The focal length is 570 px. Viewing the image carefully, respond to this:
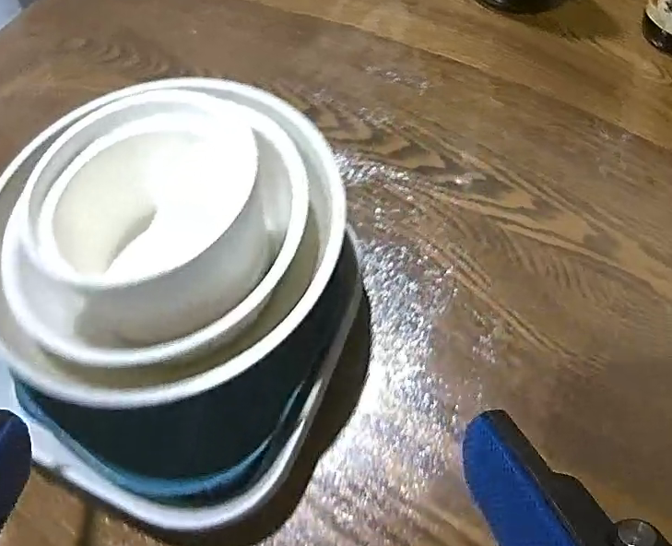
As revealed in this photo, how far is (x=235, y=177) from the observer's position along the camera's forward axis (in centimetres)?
18.5

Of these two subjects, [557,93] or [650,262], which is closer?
[650,262]

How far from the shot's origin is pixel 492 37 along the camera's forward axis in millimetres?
339

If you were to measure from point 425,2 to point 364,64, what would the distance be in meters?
0.083

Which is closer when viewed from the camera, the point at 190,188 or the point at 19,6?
the point at 190,188

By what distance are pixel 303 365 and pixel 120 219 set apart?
97 mm

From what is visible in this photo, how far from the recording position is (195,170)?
21.1 centimetres

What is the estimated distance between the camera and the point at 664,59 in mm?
328

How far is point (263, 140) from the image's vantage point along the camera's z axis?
0.207m

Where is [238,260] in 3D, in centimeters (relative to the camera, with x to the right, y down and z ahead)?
(-3.0, -0.4, 17.1)

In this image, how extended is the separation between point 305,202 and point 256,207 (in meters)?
0.018

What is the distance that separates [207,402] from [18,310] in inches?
2.87

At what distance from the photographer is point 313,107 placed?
0.312 m

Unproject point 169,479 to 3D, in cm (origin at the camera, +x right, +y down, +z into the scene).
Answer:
(-5.7, 7.3, 18.5)

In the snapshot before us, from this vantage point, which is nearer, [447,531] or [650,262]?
[447,531]

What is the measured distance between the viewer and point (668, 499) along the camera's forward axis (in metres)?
0.197

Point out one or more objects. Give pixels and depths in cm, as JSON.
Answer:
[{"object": "plate", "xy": [159, 500], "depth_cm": 18.6}]

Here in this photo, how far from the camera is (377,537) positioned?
199mm
